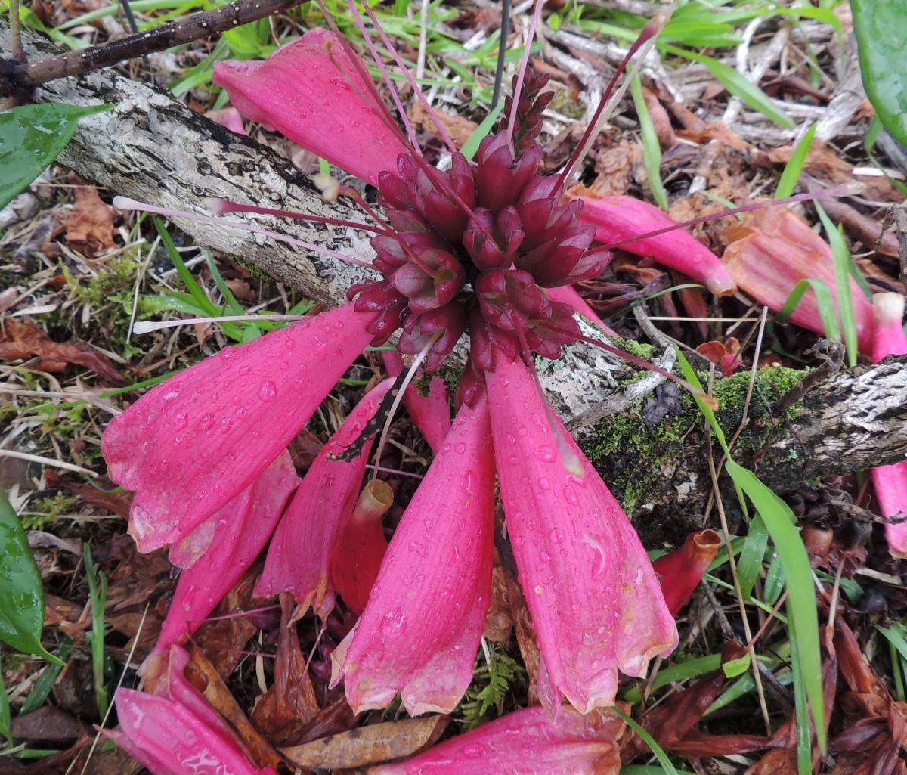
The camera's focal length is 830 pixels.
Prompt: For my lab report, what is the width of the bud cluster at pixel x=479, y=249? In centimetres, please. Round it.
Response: 5

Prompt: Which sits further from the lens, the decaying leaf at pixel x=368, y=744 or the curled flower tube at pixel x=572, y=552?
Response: decaying leaf

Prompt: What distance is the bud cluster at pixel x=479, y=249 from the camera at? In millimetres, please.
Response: 168

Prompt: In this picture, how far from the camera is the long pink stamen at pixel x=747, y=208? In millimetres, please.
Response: 171

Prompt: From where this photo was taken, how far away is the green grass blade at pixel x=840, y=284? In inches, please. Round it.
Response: 9

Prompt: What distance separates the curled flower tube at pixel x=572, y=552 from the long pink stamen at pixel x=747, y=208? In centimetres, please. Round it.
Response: 8

